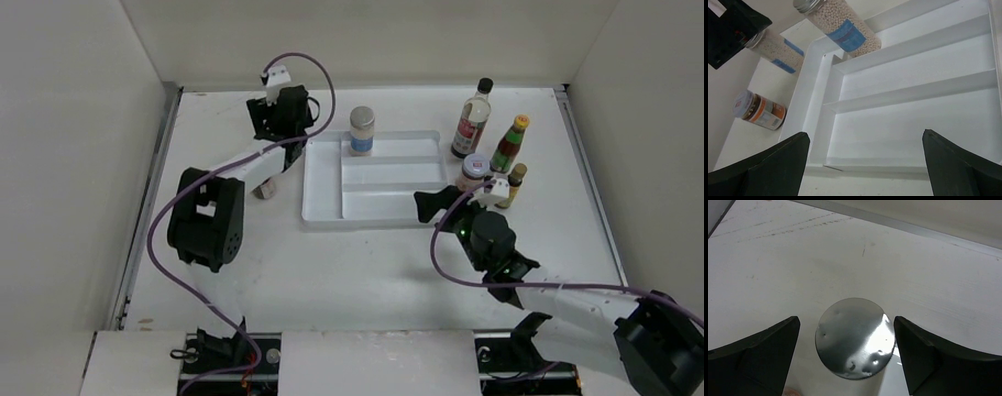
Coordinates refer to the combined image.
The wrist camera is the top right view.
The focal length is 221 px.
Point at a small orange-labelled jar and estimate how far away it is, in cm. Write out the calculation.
Pixel: (760, 110)
Edge pixels: (754, 123), (765, 98)
Span in the image = sqrt((765 - 754)**2 + (123 - 98)**2) = 27 px
Actual span ~ 5.7 cm
Distance = focal length * actual span / span in the image = 221 * 5.7 / 27 = 46.7 cm
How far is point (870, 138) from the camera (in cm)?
32.5
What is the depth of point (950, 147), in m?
0.105
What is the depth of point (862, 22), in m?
0.351
